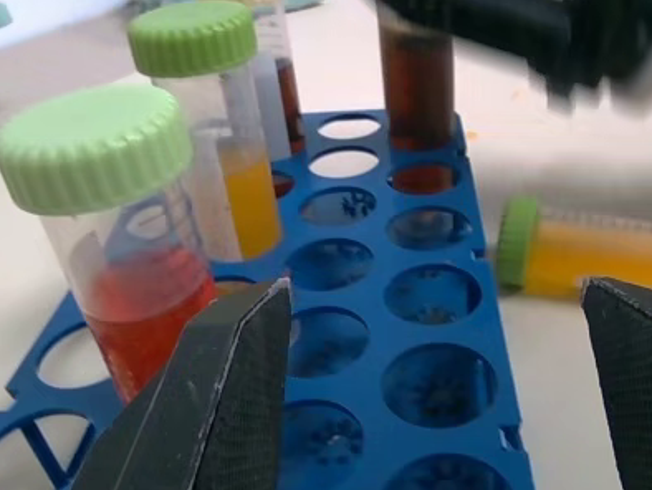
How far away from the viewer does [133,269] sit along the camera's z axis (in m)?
0.130

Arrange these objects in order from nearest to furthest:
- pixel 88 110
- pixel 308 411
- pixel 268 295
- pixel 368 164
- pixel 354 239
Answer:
1. pixel 268 295
2. pixel 88 110
3. pixel 308 411
4. pixel 354 239
5. pixel 368 164

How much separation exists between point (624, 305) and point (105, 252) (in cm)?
9.2

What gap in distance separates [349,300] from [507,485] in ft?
0.233

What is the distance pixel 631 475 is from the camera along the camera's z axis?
0.086 m

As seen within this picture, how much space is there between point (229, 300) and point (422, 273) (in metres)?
0.107

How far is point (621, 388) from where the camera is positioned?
0.089 m

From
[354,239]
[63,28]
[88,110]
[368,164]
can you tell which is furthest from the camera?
[63,28]

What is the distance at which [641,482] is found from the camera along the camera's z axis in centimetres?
8.2

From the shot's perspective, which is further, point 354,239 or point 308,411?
point 354,239

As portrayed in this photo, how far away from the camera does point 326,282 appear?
0.211 meters

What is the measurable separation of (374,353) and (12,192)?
0.295ft

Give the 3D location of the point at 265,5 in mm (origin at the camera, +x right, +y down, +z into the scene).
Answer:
(-21, -85, 233)

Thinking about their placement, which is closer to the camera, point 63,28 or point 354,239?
point 354,239

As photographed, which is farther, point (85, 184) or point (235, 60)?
point (235, 60)

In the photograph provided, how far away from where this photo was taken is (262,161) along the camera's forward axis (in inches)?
7.98

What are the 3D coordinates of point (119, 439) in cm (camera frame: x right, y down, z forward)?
(-2.1, 2.0, 6.7)

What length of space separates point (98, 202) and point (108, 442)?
0.059m

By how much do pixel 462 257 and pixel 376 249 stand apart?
0.027 metres

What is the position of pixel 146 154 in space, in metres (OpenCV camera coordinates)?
(-0.032, -0.016, 0.117)

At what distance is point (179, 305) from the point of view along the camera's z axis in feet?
0.455

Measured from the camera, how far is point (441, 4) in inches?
8.19

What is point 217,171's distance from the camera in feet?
0.633
